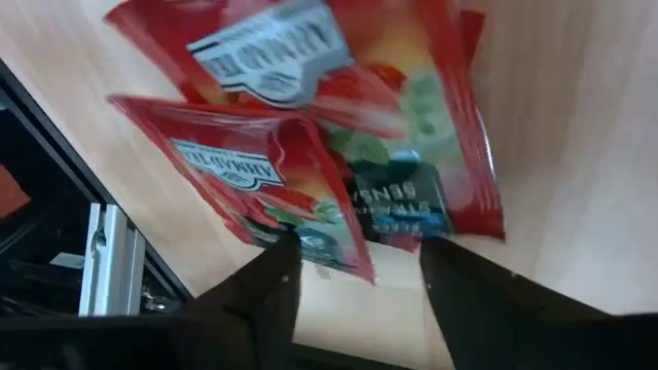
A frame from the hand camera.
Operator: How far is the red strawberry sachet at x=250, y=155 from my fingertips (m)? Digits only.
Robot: 0.049
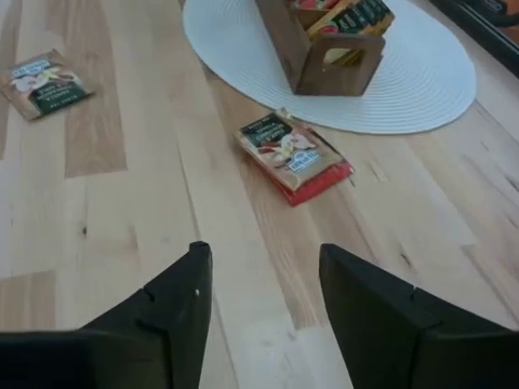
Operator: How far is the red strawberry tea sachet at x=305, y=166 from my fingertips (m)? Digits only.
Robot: 0.187
